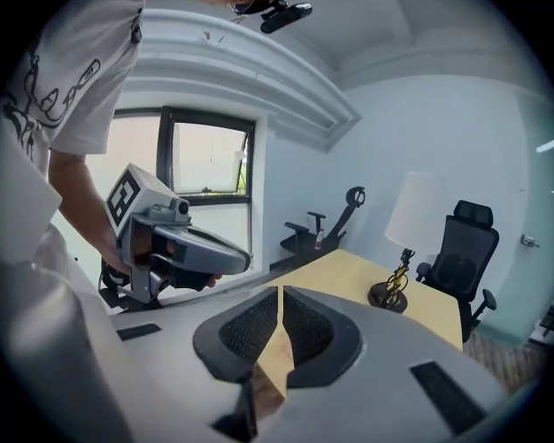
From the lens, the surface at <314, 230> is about 189 cm away.
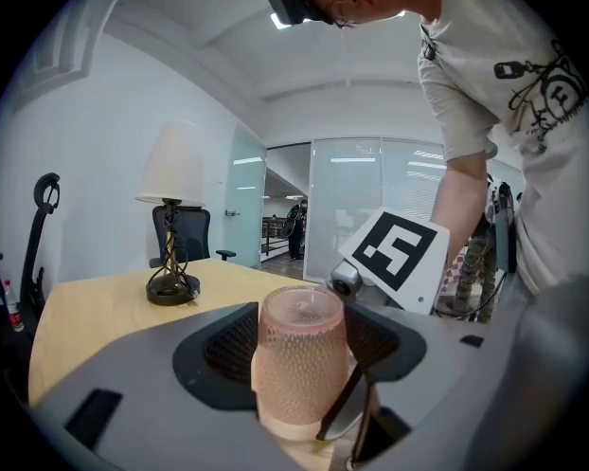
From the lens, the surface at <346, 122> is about 182 cm away.
